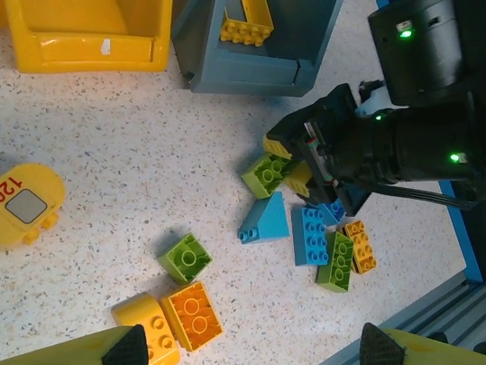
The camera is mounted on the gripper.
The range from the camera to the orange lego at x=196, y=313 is 0.286 m.
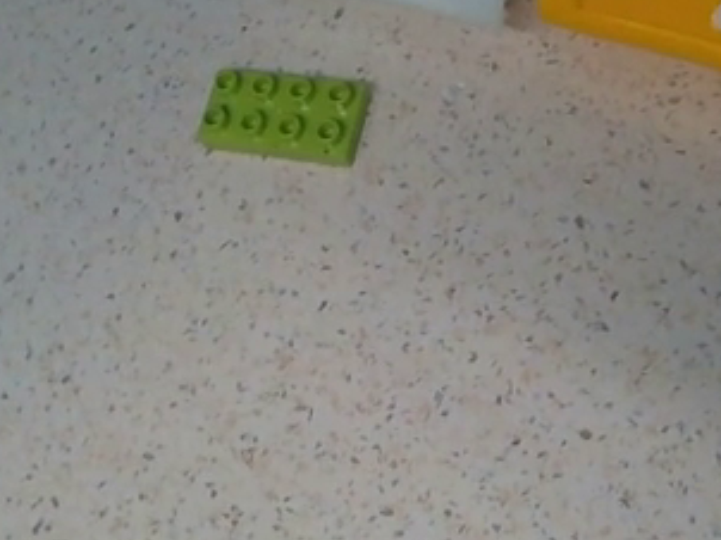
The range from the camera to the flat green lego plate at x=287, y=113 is 0.361 m.
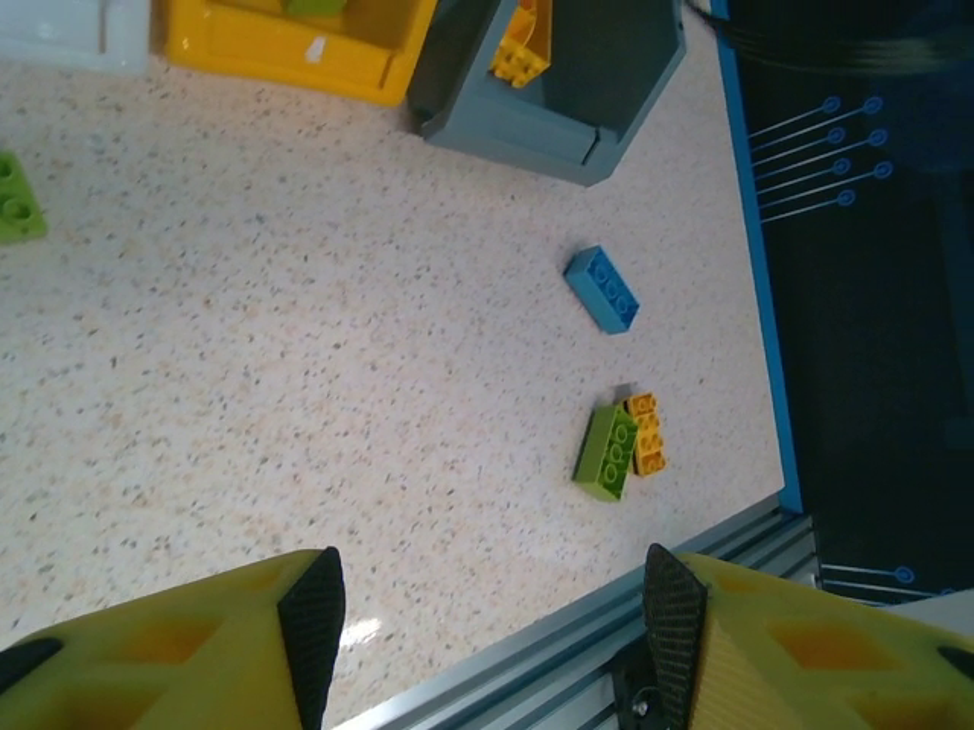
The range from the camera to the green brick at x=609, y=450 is 0.429 m.
